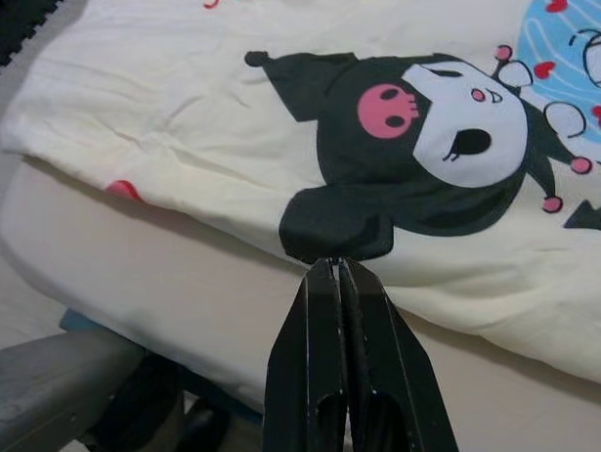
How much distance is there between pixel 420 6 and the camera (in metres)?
0.299

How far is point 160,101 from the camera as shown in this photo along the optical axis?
1.043ft

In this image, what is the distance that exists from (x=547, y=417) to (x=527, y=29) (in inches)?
9.55

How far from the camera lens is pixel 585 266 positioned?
0.209 m

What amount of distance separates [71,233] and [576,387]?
1.172ft

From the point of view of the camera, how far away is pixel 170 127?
0.306 metres

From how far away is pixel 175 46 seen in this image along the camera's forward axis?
1.113 ft

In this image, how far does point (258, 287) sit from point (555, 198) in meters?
0.188

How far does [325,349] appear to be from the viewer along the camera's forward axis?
2.84 inches

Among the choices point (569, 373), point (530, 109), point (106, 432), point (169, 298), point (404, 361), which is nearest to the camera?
point (404, 361)

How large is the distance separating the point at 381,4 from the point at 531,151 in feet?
0.545

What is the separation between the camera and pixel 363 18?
30.5cm

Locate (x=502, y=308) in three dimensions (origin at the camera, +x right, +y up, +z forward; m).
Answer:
(0.108, -0.044, 0.213)

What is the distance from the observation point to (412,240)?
9.06 inches

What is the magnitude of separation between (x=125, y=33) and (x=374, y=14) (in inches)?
8.91

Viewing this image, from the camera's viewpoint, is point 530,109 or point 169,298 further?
point 169,298

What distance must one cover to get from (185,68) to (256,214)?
155 mm

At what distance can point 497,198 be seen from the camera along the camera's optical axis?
23.1cm

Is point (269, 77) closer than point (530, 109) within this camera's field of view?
No

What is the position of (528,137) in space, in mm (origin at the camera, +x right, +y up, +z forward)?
(136, 53, 236)

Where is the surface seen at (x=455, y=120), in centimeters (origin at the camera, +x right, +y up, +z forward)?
(9.8, 6.6, 24.9)

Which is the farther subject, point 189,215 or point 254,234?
point 189,215

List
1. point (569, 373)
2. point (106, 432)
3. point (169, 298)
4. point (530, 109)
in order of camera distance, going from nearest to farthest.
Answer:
1. point (569, 373)
2. point (530, 109)
3. point (169, 298)
4. point (106, 432)
